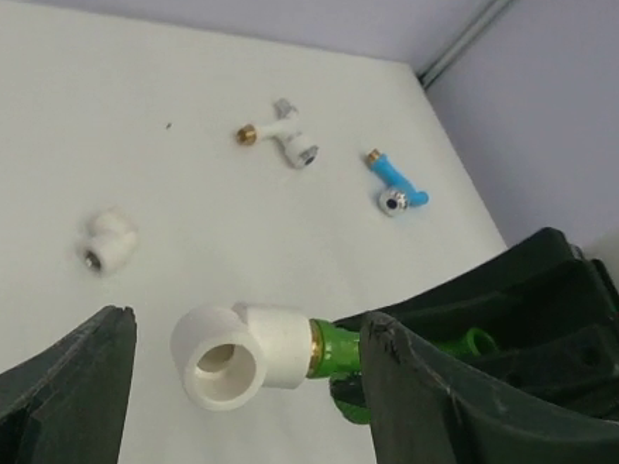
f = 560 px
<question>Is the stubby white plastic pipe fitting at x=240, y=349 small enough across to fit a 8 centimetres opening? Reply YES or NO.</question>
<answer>YES.</answer>
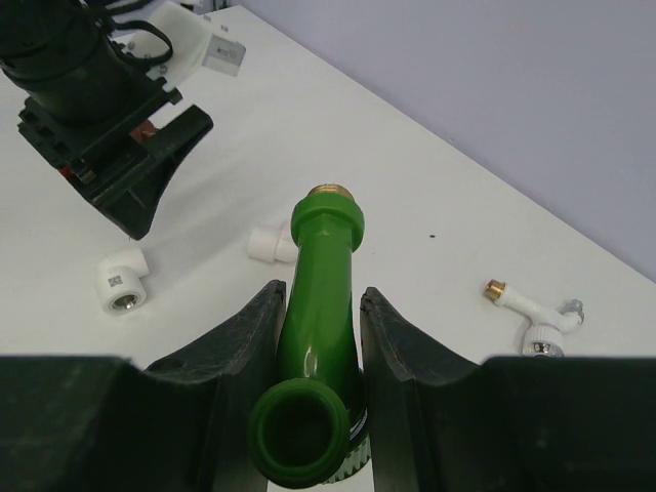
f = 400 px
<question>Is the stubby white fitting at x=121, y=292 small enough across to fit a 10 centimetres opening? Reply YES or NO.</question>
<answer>YES.</answer>
